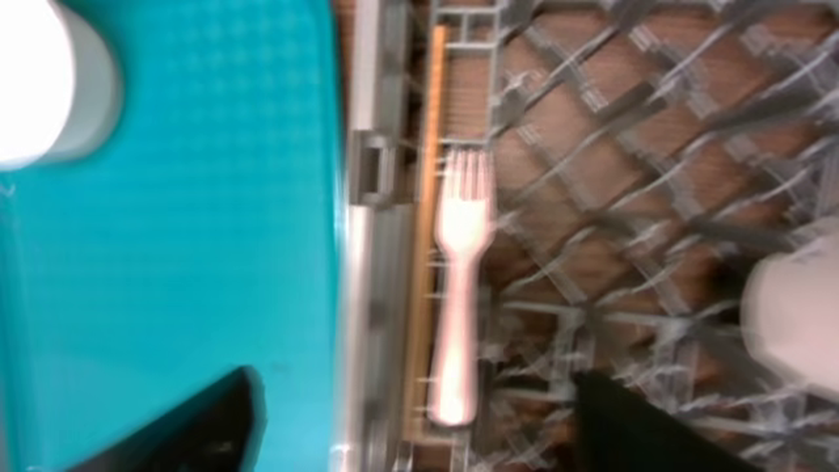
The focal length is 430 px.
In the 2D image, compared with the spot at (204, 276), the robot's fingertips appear lower.
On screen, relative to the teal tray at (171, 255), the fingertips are lower.
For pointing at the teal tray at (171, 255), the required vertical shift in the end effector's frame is down.
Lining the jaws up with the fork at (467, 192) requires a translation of 2.4 centimetres to the right and 0.4 centimetres up.
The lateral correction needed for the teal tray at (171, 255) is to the left.
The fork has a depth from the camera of 20.5 centimetres.
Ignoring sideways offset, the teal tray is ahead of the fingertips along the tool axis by 19.8 centimetres.
